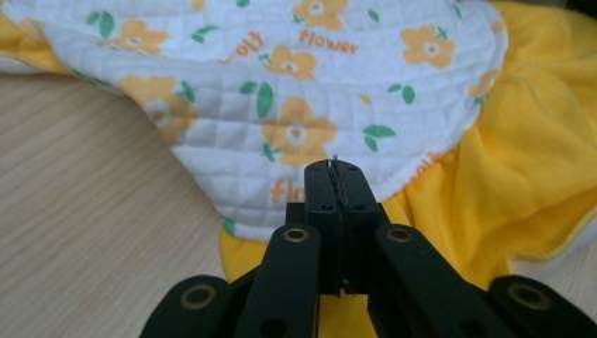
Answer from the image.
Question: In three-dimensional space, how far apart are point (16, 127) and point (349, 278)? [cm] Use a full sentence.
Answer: The vector from point (16, 127) to point (349, 278) has a length of 15.5 cm.

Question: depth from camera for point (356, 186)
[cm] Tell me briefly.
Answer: The camera is separated from point (356, 186) by 8.7 cm.

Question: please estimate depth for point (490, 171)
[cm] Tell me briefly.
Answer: Point (490, 171) is at a depth of 11.3 cm.

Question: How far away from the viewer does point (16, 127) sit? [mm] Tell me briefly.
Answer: Looking through the camera, point (16, 127) is about 133 mm away.

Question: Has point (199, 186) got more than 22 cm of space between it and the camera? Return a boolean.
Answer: False

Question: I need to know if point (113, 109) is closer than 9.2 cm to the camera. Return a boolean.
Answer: False

